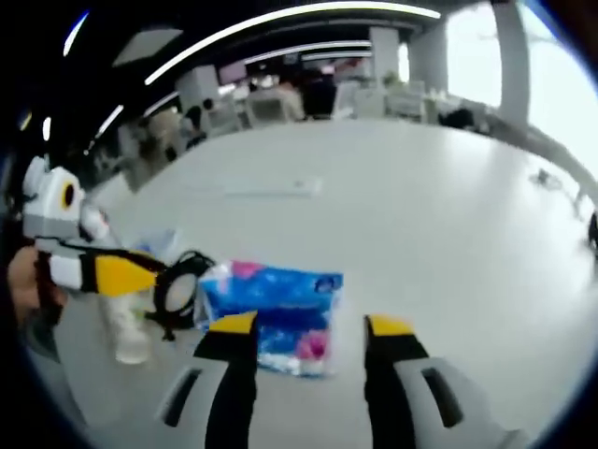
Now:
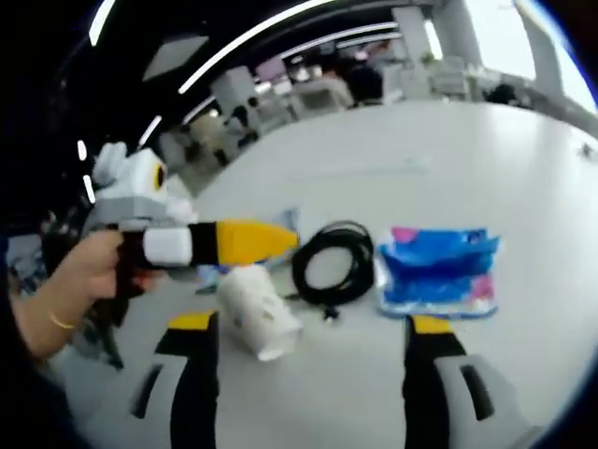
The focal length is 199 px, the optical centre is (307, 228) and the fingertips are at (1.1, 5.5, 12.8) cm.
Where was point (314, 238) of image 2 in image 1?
[175, 264]
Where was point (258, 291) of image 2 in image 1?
[117, 307]
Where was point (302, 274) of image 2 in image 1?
[161, 296]
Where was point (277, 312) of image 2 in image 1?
[127, 327]
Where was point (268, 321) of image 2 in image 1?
[119, 333]
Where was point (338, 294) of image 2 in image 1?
[179, 318]
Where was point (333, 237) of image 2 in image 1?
[192, 263]
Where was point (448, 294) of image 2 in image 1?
[284, 344]
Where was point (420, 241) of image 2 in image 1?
[261, 280]
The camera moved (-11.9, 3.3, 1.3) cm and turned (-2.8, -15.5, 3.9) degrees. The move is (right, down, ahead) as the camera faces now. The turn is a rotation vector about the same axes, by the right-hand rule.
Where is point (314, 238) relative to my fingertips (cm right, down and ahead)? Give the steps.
Match in image 1: (175, 264)
Lens distortion: too large to triangulate
Depth by eye: about 26.5 cm
Right of the camera = (x - centre x) * depth / focal length = (314 - 307) * 26.5 / 199 = 0.9 cm
Down from the camera = (y - centre y) * depth / focal length = (238 - 228) * 26.5 / 199 = 1.3 cm
Offset = (right, down, depth) - fingertips = (0.9, 1.3, 26.5) - (1.1, 5.5, 12.8) = (-0.2, -4.2, 13.7) cm
Is that point where the fingertips would close? no
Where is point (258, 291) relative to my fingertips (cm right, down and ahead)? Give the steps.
Match in image 1: (117, 307)
Lens distortion: too large to triangulate
Depth by eye: about 17.4 cm
Right of the camera: about -4.6 cm
Down from the camera: about 5.8 cm
Offset = (right, down, depth) - fingertips = (-4.6, 5.8, 17.4) - (1.1, 5.5, 12.8) = (-5.7, 0.3, 4.6) cm
Is that point where the fingertips would close? no
